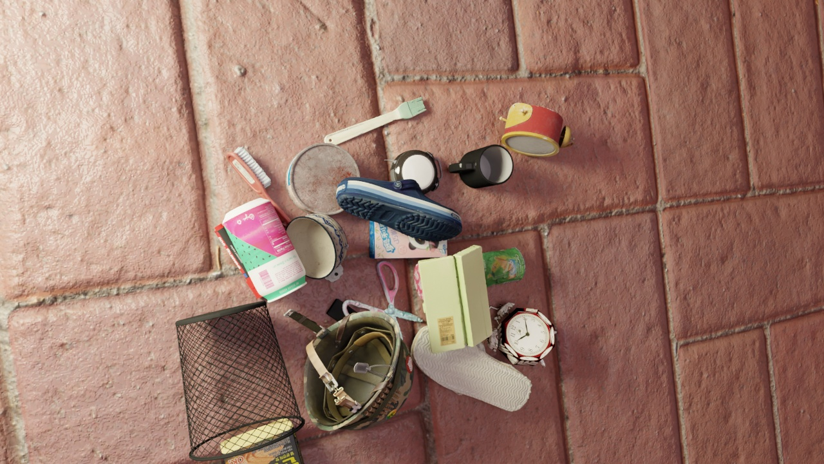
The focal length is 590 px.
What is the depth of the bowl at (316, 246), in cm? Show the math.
Endpoints: (297, 216), (325, 278)
Actual size ≈ 12.0 cm
Size in the image = √((325 − 297)² + (278 − 216)²) = 68 px
Depth = focal length × actual size ÷ size in the image = 590 × 12.0 ÷ 68 = 104.1 cm
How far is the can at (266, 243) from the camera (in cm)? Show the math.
Endpoints: (237, 206), (284, 296)
Actual size ≈ 17.3 cm
Size in the image = √((284 − 237)² + (296 − 206)²) = 102 px
Depth = focal length × actual size ÷ size in the image = 590 × 17.3 ÷ 102 = 100.1 cm
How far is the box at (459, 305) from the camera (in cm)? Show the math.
Endpoints: (449, 256), (461, 348)
Actual size ≈ 17.5 cm
Size in the image = √((461 − 449)² + (348 − 256)²) = 93 px
Depth = focal length × actual size ÷ size in the image = 590 × 17.5 ÷ 93 = 111.0 cm
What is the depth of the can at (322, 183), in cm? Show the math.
Endpoints: (286, 176), (359, 175)
Actual size ≈ 13.5 cm
Size in the image = √((359 − 286)² + (176 − 175)²) = 73 px
Depth = focal length × actual size ÷ size in the image = 590 × 13.5 ÷ 73 = 109.1 cm
